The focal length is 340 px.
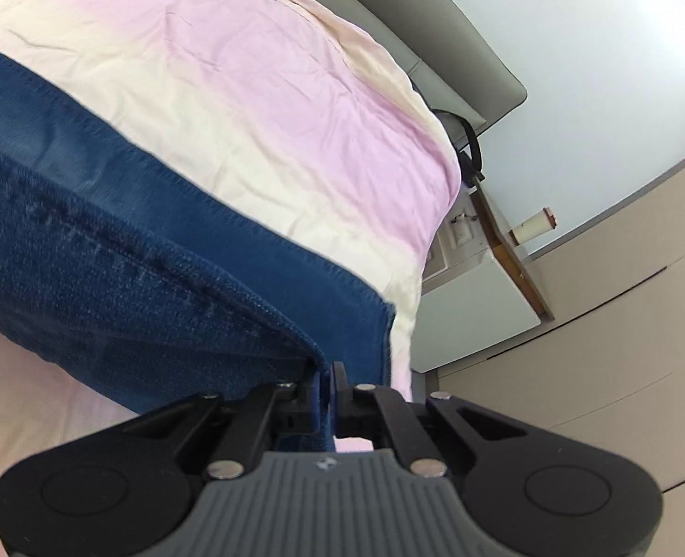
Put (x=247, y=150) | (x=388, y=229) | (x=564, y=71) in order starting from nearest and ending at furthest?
(x=247, y=150) < (x=388, y=229) < (x=564, y=71)

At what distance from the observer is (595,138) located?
3.536 ft

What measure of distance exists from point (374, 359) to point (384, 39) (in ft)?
2.854

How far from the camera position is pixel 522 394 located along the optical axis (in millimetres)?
1287

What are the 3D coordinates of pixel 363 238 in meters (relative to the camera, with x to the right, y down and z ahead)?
(0.037, -0.070, 0.591)

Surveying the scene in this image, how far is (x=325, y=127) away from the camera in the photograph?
2.021 feet

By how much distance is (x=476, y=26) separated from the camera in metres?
0.838

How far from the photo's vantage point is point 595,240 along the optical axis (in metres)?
1.343

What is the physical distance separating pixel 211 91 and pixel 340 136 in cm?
27.3

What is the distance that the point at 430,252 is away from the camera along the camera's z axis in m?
1.256

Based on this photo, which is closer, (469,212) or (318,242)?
(318,242)

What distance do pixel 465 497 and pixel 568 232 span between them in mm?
1837

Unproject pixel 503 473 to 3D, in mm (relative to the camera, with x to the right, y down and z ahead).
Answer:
(30, 36, 51)

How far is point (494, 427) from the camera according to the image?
2.84 inches

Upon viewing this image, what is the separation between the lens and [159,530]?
0.036 metres

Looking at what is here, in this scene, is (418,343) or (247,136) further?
(418,343)

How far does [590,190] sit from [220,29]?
1.599 m

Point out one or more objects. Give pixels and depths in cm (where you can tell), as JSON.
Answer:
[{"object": "pants", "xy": [124, 263]}, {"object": "white bedside cabinet", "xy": [471, 300], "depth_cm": 121.5}]
